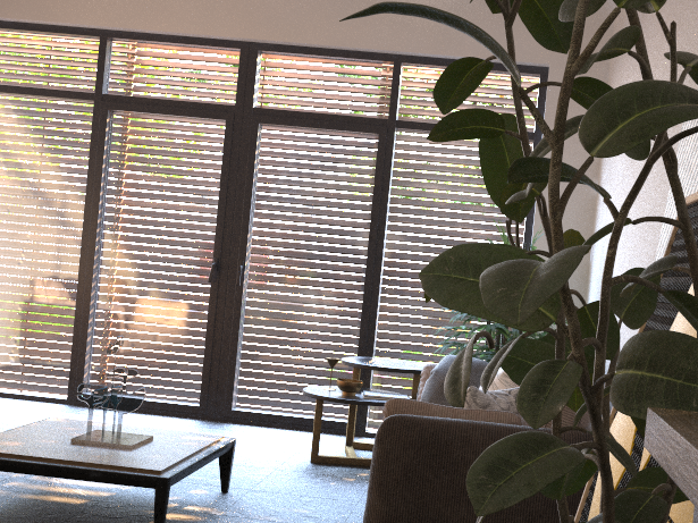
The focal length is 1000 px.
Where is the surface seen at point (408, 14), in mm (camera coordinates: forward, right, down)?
(1009, 59, -246)

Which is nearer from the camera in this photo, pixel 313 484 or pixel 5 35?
pixel 313 484

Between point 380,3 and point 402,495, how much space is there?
3357 mm

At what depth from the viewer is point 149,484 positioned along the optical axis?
14.5 feet

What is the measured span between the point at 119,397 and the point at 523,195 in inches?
149

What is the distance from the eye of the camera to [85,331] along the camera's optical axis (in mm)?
7971

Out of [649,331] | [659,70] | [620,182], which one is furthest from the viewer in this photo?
[620,182]

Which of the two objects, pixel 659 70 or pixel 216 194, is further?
pixel 216 194

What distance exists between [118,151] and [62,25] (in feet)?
3.43

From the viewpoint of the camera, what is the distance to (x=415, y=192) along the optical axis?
768 centimetres

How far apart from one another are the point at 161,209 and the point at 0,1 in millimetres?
1980

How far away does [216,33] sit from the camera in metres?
7.76

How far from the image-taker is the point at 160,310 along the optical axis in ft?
26.1

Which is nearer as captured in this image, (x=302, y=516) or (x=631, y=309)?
(x=631, y=309)

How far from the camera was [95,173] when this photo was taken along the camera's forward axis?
26.2 feet

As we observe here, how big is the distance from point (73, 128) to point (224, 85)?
124cm

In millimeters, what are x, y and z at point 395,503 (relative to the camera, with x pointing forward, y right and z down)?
(4104, 191, 995)

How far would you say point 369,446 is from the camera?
23.2ft

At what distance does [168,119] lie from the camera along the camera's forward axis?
7987mm

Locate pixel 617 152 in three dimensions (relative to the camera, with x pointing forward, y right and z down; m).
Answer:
(1.02, 0.28, -0.11)

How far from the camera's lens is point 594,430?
45.6 inches

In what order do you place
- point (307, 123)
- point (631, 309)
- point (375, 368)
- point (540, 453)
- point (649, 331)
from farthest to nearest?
point (307, 123) > point (375, 368) > point (631, 309) > point (540, 453) > point (649, 331)

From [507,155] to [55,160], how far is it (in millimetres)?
6534
